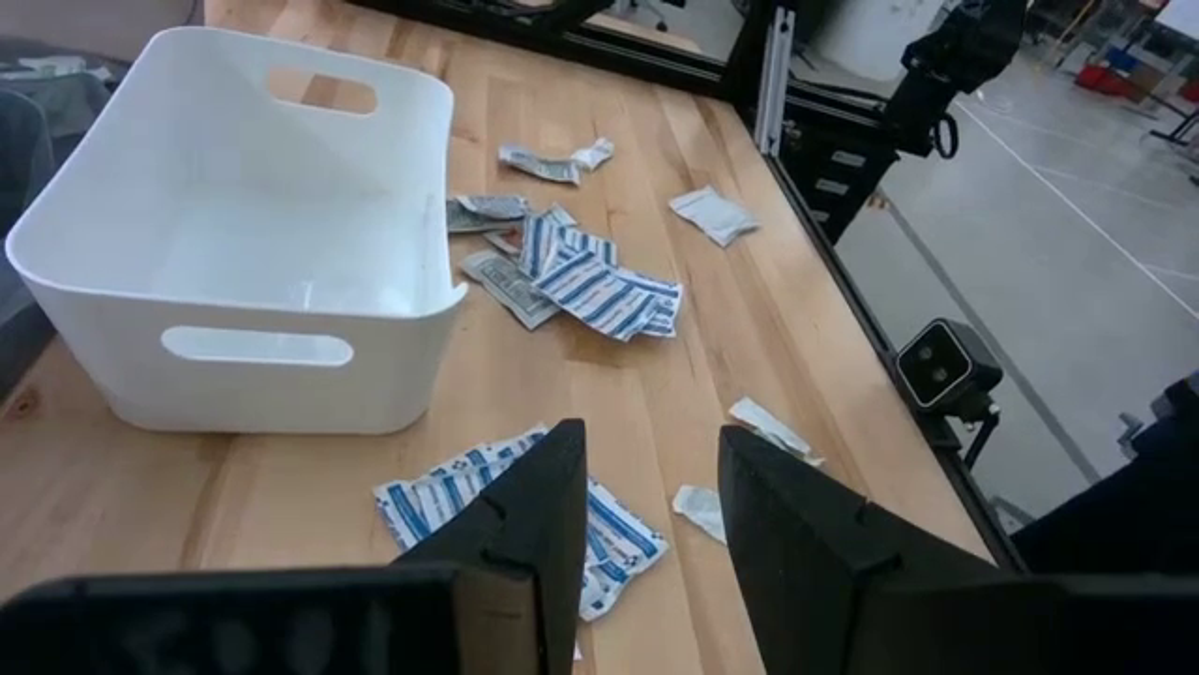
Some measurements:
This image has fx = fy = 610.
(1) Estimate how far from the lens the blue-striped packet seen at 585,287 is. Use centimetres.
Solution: 36.1 centimetres
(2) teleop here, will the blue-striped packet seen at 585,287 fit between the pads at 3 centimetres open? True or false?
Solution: False
